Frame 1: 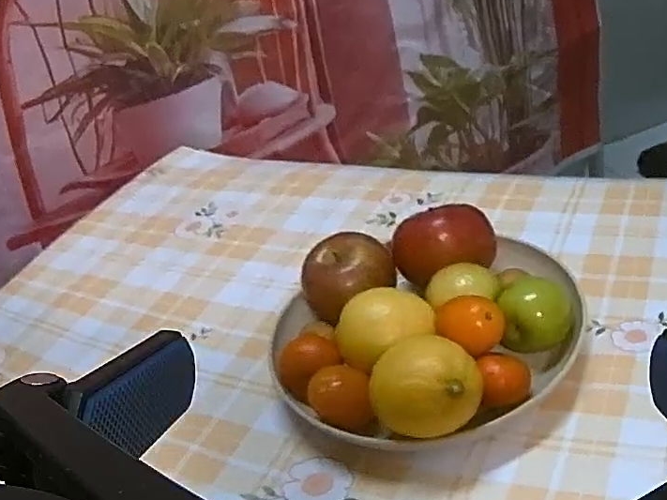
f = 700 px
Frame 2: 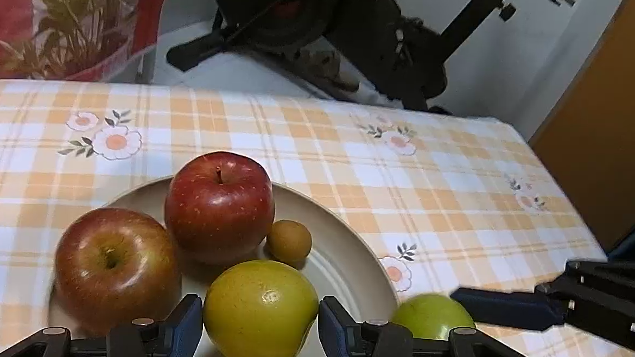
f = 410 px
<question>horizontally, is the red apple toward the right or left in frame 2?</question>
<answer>left</answer>
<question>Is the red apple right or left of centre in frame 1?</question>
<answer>right</answer>
